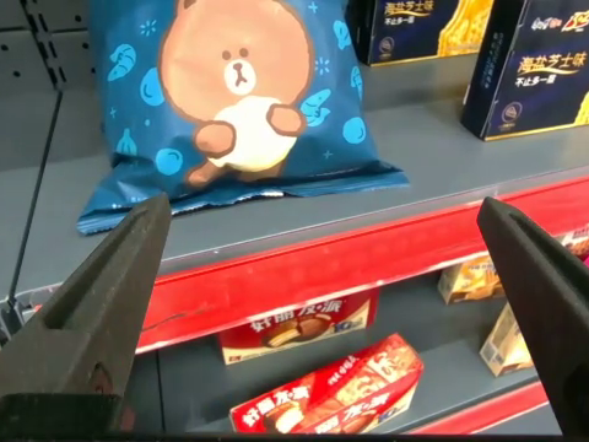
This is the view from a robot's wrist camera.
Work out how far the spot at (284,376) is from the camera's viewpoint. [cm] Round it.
63 cm
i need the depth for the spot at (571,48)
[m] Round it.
0.30 m
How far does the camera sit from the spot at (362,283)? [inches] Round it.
10 in
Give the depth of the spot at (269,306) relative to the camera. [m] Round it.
0.24 m
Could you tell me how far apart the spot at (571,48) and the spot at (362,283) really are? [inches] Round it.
9 in
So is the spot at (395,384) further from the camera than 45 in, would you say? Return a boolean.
false
